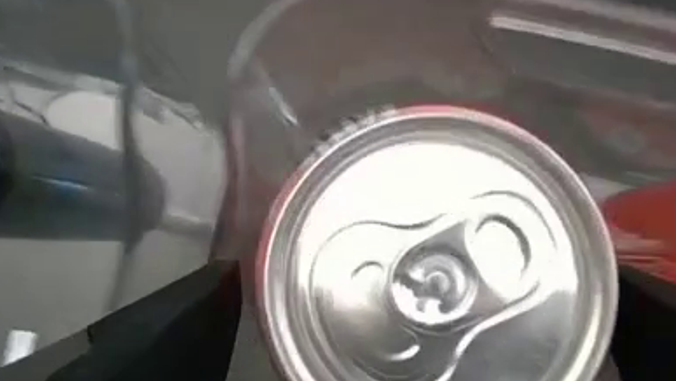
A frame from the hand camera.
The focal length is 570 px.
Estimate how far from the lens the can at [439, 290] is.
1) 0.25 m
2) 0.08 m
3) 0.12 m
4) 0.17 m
2
